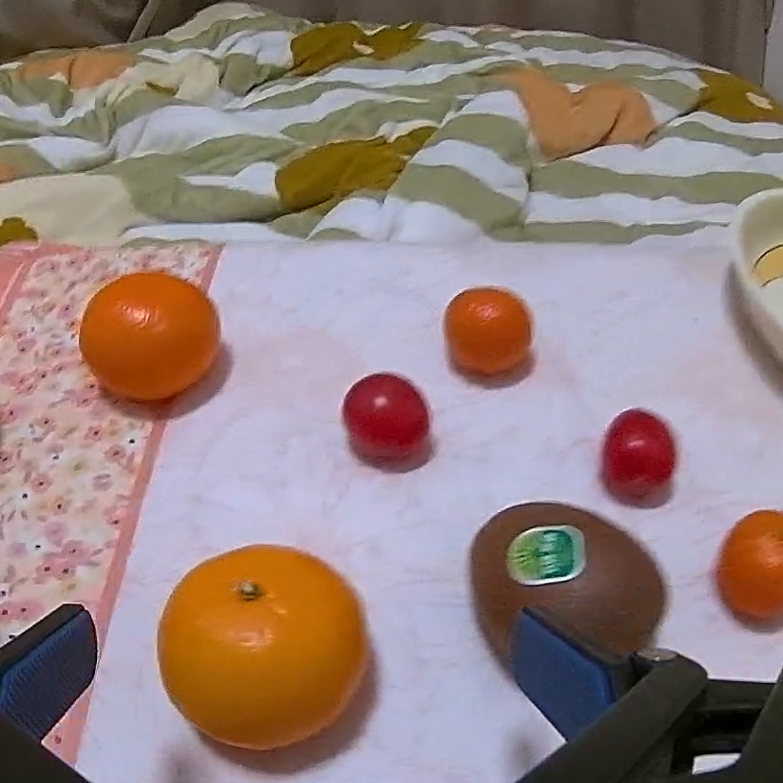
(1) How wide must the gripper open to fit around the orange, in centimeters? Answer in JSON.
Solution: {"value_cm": 5.7}
